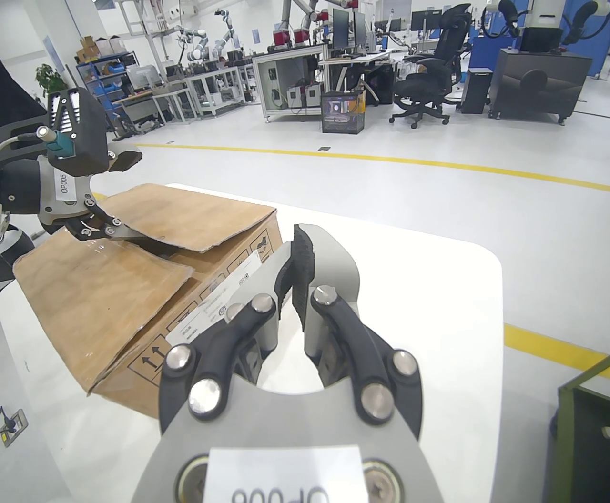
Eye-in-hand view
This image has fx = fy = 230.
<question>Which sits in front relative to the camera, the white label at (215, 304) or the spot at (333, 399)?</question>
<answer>the spot at (333, 399)</answer>
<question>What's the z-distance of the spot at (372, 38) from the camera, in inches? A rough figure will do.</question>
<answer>~131 inches</answer>
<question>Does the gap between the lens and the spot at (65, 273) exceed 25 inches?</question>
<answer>nope</answer>
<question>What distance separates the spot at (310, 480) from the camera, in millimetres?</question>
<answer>~44 millimetres</answer>
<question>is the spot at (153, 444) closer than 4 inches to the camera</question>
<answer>nope</answer>
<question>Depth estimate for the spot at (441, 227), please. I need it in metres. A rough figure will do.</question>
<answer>~1.34 metres</answer>
